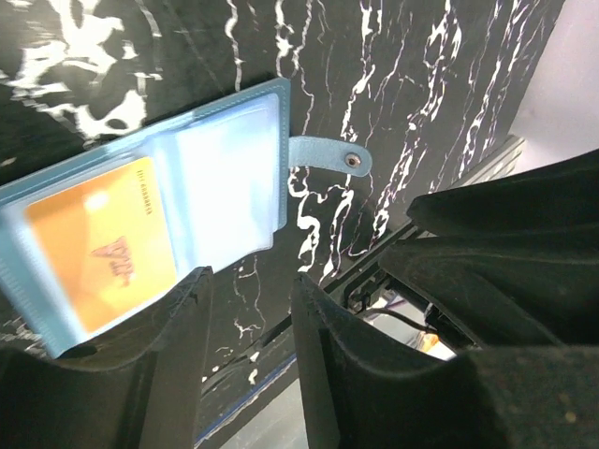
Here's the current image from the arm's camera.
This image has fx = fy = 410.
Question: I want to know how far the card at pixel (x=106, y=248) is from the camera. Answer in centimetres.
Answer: 17.6

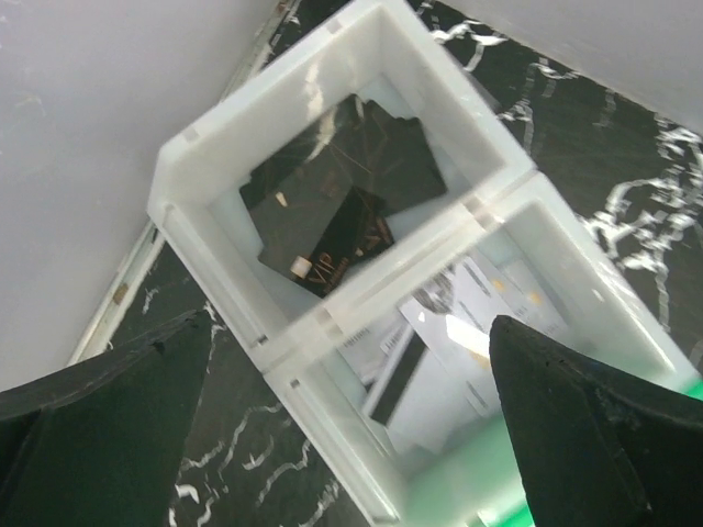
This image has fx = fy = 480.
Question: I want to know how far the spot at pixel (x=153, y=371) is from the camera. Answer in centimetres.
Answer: 10.9

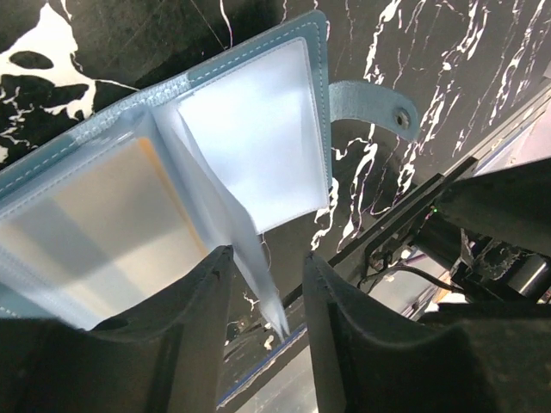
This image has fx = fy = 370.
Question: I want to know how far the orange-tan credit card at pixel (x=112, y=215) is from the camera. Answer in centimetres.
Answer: 13.3

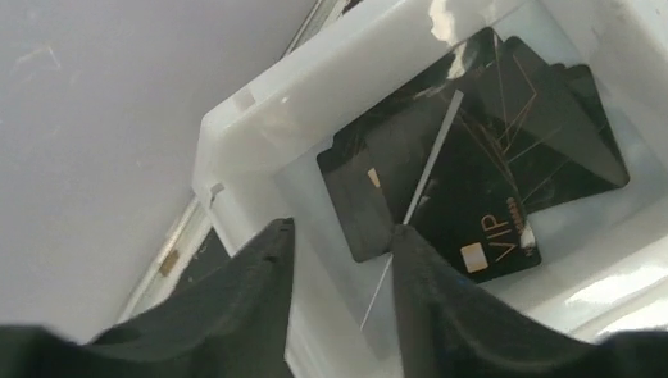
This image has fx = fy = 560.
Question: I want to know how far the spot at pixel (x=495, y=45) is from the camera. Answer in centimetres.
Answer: 23.6

